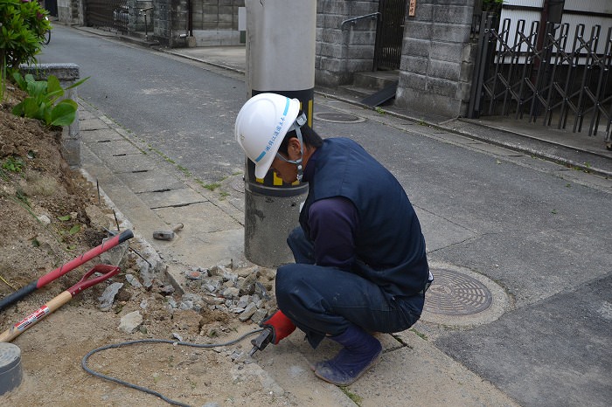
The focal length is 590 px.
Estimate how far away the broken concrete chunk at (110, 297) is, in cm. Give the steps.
Edges: (117, 282), (101, 310)
True span ≈ 19.2 cm
Span in the image = sqrt((117 - 101)^2 + (310 - 282)^2) = 32 px
Distance = focal length * true span / span in the image = 590 * 19.2 / 32 = 354.0 cm
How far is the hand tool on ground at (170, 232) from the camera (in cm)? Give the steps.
Edges: (152, 237), (183, 226)
True span ≈ 26.8 cm
Span in the image = sqrt((183 - 152)^2 + (237 - 226)^2) = 33 px
Distance = focal length * true span / span in the image = 590 * 26.8 / 33 = 479.2 cm
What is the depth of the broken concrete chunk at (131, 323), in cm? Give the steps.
Edges: (119, 330), (139, 311)
True span ≈ 15.3 cm
Span in the image = sqrt((139 - 119)^2 + (330 - 311)^2) = 28 px
Distance = focal length * true span / span in the image = 590 * 15.3 / 28 = 322.4 cm
